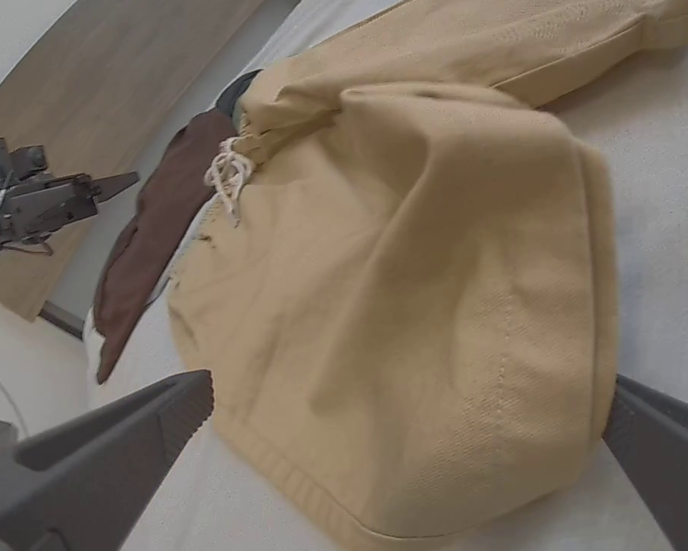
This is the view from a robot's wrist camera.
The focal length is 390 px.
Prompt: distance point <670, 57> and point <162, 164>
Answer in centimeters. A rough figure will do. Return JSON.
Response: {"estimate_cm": 67}

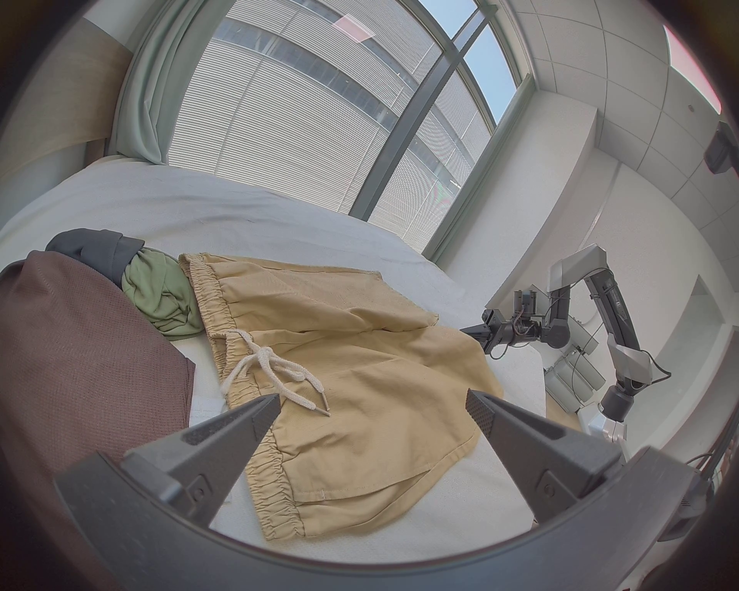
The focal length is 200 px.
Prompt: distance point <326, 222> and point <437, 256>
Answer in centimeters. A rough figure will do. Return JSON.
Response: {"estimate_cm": 150}

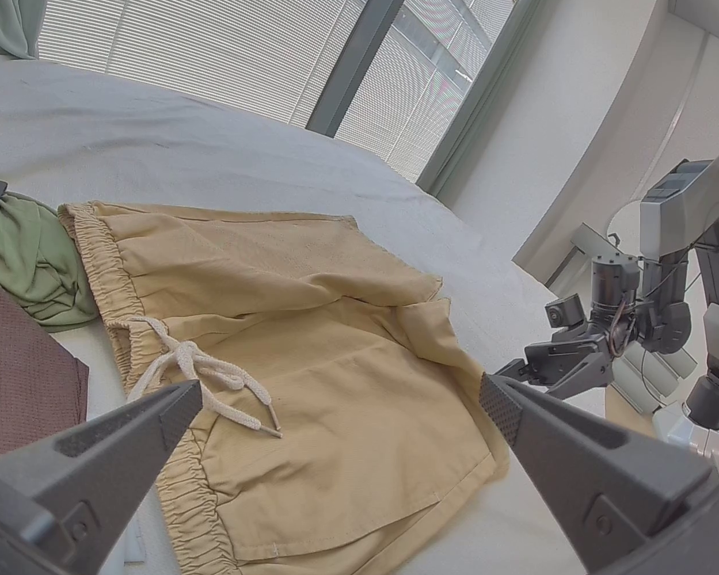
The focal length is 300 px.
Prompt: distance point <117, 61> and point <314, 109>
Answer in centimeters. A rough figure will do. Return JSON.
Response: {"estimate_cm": 93}

